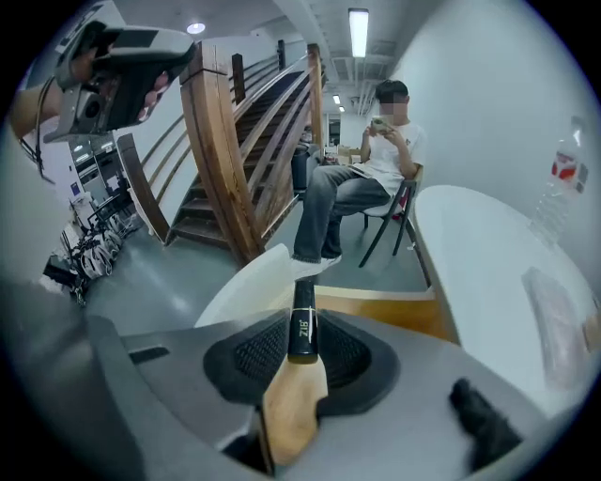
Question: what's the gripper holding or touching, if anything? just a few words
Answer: a black and tan object with a handle-like end

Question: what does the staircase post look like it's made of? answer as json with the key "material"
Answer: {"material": "wood"}

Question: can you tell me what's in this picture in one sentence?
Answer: a fisheye view of an indoor space with a gripper at the bottom, a person in a white t-shirt sitting on a chair, a staircase behind them and a white table with a clear bottle on the right.

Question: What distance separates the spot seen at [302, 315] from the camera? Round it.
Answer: Close to 11 cm.

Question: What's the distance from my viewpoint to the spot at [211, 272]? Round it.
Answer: 102 cm.

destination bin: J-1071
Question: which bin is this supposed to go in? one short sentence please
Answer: it should go in bin J-1071.

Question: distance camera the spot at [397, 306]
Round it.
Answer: Roughly 18 cm.

